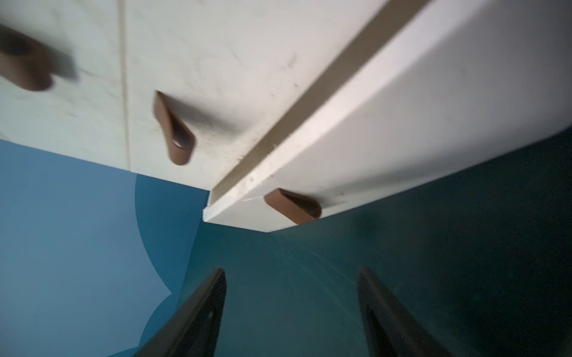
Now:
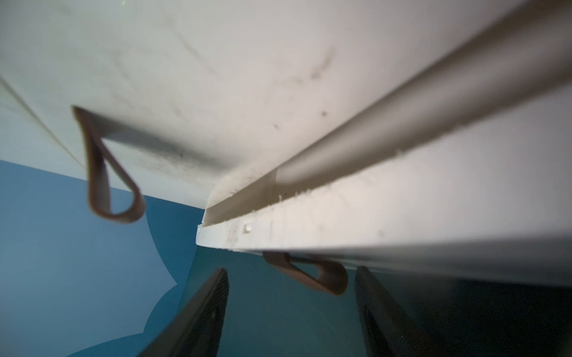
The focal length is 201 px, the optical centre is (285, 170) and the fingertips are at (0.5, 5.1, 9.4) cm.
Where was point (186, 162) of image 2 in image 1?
[212, 131]
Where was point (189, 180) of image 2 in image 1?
[209, 151]
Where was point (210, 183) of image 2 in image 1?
[224, 150]
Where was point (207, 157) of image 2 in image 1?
[228, 124]
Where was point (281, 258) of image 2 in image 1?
[277, 193]
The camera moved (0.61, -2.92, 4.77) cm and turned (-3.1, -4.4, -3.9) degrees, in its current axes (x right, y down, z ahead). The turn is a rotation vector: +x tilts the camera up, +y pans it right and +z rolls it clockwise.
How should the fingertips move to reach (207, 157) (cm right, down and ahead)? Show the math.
Same point in image 1: (228, 124)
Lens distortion: small, but non-square pixels can throw off triangulation
Depth by eye ~ 7.8 cm
Right of the camera = (x - centre x) * depth / focal length = (207 - 285) * 7.8 / 201 = -3.0 cm
Down from the camera = (y - centre y) * depth / focal length = (157 - 170) * 7.8 / 201 = -0.5 cm
Offset = (right, down, depth) - fingertips = (-3.0, -0.5, 7.8) - (0.5, 5.1, 9.4) = (-3.5, -5.6, -1.6) cm
Between the fingers? no
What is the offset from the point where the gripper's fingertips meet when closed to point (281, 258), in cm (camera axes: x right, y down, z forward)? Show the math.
Same point in image 1: (277, 193)
Lens distortion: small
Without the rotation = (277, 193) rotated by (3.1, 4.4, 3.9) degrees = (291, 182)
Shift in y = 182 - 258 = -76 px
Pixels from centre = 182 - 170 = 12 px
Depth = (focal length * move down - pixels from centre * move ahead) / shift = (201 * (-2.92) - 12 * 4.77) / (-76) = (-586.92 - 57.24) / (-76) = -644.16 / (-76) = 8.5 cm
Right of the camera ~ -0.2 cm
Down from the camera ~ 3.5 cm
Offset = (right, down, depth) - fingertips = (-0.2, 3.5, 8.5) - (0.5, 5.1, 9.4) = (-0.7, -1.6, -0.9) cm
Between the fingers? no
